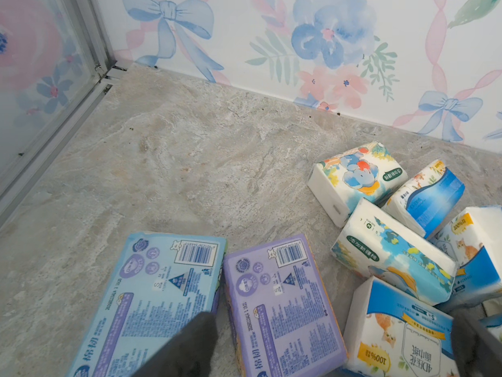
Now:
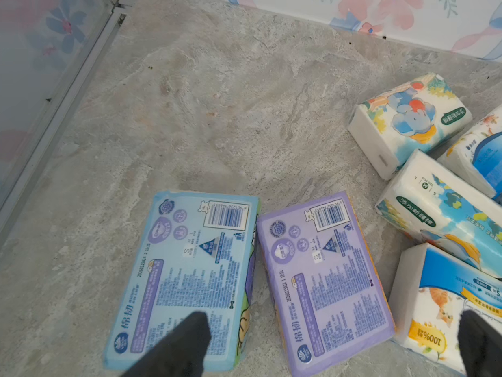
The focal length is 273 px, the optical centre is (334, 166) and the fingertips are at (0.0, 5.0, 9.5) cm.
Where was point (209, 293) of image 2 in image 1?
[175, 324]
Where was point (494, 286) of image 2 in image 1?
[430, 312]
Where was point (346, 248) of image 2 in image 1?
[304, 282]
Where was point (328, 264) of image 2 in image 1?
[287, 296]
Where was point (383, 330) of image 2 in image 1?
[336, 355]
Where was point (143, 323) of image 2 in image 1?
[107, 355]
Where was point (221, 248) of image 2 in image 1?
[189, 282]
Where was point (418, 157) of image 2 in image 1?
[363, 203]
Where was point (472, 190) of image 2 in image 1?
[407, 230]
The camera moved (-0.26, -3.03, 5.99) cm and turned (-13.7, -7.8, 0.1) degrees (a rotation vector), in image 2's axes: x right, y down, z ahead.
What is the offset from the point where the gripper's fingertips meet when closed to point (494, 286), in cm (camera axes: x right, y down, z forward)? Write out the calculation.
Match in image 1: (430, 312)
Lens distortion: small, but non-square pixels can throw off triangulation
Depth by eye ~ 26.9 cm
Right of the camera ~ 15.8 cm
Down from the camera ~ 11.1 cm
From the fingertips = (right, down, depth) - fingertips = (15.8, 11.1, 26.9) - (0.0, 5.0, 9.5) = (15.8, 6.1, 17.4) cm
Is that point where the fingertips would close? no
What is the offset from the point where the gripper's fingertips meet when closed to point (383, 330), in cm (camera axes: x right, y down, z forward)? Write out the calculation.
Match in image 1: (336, 355)
Lens distortion: small
Corrected for the turn = (336, 355) rotated by (13.7, 7.8, -0.1) degrees = (371, 272)
Parallax in y = 272 - 330 = -58 px
Pixels from centre = 272 - 166 = 106 px
Depth = (focal length * move down - pixels from centre * move ahead) / parallax = (273 * (-3.03) - 106 * 5.99) / (-58) = (-827.19 - 634.94) / (-58) = -1462.13 / (-58) = 25.2 cm
Right of the camera ~ 4.5 cm
Down from the camera ~ 14.1 cm
From the fingertips = (right, down, depth) - fingertips = (4.5, 14.1, 25.2) - (0.0, 5.0, 9.5) = (4.5, 9.1, 15.7) cm
Is that point where the fingertips would close? no
